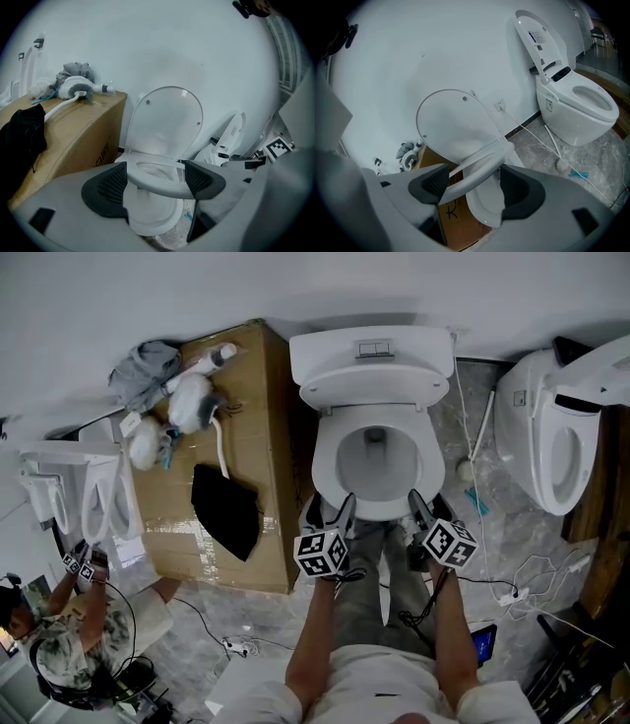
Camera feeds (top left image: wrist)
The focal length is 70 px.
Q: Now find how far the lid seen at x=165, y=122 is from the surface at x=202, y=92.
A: 41.9 cm
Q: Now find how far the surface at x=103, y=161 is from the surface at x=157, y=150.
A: 30.7 cm
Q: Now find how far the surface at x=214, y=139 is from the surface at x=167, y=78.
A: 83.8 cm
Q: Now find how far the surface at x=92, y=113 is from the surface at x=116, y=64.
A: 37.5 cm
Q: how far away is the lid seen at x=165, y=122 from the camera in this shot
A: 33.3 cm
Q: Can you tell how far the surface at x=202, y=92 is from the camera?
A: 48.1 cm
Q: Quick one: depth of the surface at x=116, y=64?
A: 35.3 cm
